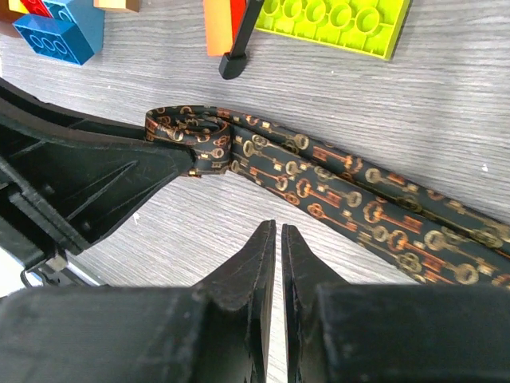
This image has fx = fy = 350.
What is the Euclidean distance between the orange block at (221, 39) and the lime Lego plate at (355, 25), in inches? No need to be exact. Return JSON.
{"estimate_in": 4}
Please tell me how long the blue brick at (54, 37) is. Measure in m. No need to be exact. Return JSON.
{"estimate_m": 0.07}
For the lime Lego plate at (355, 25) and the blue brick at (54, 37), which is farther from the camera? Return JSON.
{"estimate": "blue brick"}
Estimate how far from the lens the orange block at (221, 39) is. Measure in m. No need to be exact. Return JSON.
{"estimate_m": 0.23}
